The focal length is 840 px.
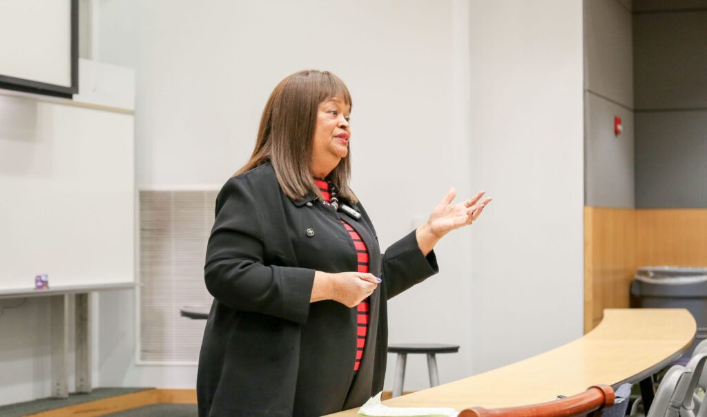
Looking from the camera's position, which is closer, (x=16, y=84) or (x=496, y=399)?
(x=496, y=399)

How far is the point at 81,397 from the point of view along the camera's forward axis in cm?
553

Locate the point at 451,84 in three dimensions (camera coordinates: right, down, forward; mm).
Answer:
(678, -853, 5777)

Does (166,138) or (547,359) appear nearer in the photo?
(547,359)

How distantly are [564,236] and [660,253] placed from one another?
69.1 inches

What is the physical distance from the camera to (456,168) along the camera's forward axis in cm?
572

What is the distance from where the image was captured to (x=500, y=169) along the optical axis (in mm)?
5844

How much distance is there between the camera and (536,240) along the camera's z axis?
5.77 m

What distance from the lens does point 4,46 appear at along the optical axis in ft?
15.8

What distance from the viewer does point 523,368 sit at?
2854mm

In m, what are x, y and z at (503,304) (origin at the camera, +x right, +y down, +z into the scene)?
(1.04, 0.66, 5.80)

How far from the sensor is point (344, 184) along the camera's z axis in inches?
86.0

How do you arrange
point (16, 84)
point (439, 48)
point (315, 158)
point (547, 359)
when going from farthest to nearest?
point (439, 48), point (16, 84), point (547, 359), point (315, 158)

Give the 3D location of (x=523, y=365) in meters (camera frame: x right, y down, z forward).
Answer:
(0.59, 0.55, 2.93)

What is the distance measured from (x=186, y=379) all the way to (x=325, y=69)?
2.40m

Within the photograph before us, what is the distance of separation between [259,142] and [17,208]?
11.4 feet

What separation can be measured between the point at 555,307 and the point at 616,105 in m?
1.80

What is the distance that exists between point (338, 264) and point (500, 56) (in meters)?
4.21

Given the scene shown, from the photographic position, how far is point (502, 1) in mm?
5891

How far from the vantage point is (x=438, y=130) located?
577 cm

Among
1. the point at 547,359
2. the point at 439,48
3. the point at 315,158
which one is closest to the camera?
the point at 315,158

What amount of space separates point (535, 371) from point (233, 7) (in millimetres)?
4122

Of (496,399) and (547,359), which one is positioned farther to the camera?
(547,359)
